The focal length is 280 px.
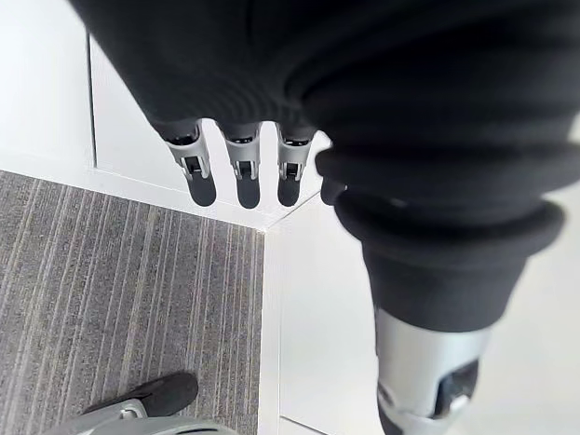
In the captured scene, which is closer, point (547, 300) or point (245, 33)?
point (245, 33)

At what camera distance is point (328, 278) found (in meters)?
0.518

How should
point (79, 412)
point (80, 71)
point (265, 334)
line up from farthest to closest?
point (265, 334)
point (79, 412)
point (80, 71)

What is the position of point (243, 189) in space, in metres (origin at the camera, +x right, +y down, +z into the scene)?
(-0.033, -0.020, 0.202)

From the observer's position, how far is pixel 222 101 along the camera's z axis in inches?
2.87

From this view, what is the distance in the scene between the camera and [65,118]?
0.391 meters

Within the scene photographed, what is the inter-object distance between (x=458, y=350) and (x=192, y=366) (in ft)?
2.057

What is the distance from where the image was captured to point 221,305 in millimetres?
638

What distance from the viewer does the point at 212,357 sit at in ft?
1.956

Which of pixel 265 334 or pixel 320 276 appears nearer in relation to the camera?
pixel 320 276

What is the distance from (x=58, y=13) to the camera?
25.0 cm

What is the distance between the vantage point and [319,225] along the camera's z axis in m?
0.580

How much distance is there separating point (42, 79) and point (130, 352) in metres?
0.459

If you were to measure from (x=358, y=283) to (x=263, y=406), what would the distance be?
37.8 cm

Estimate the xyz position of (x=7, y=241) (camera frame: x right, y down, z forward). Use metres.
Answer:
(-0.484, 0.042, 0.493)

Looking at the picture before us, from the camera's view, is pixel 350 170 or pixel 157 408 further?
pixel 157 408

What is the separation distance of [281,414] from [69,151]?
2.039 ft

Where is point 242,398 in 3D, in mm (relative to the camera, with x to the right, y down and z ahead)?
(-102, 387, 595)

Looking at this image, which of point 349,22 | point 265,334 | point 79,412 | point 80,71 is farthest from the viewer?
point 265,334

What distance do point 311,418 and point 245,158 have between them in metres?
0.506

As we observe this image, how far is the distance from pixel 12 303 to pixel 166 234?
0.267 metres

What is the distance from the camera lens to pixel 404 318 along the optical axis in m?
0.064

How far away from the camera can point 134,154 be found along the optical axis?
1.549 feet
